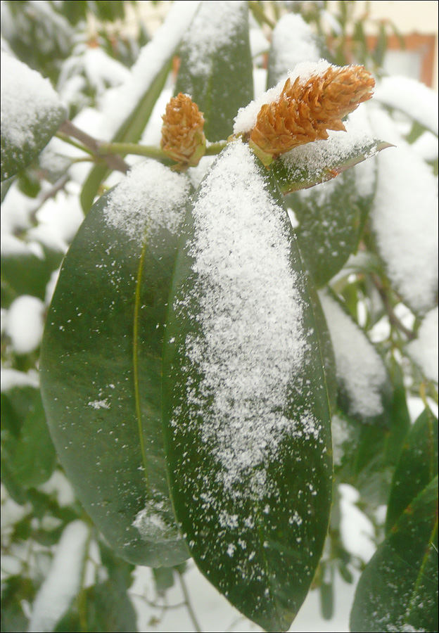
[request] The brown cone-shaped bud located at column 309, row 110 is how far from the camera?
[reply] 149 mm.
[request] Is the green leaf located at column 117, row 363 less than 100 mm out from the lens? Return a boolean.
[reply] False
[request] What depth does the camera see the point at column 233, row 432 at?
[reply] 153 mm.
[request] Compare the depth of the point at column 422, row 544 and the point at column 246, row 186; which is closer to the camera?
[reply] The point at column 246, row 186.
[request] What's the z-distance of the point at column 232, row 276 from the camera?
[reply] 156 mm.
[request] Estimate the distance that separates the green leaf located at column 117, row 363 and the brown cone-shaped bud located at column 309, row 110.
[reply] 80 mm.
[request] I'm wondering how far the point at column 422, row 544 is from the point at column 233, row 432.
[reply] 134 mm.
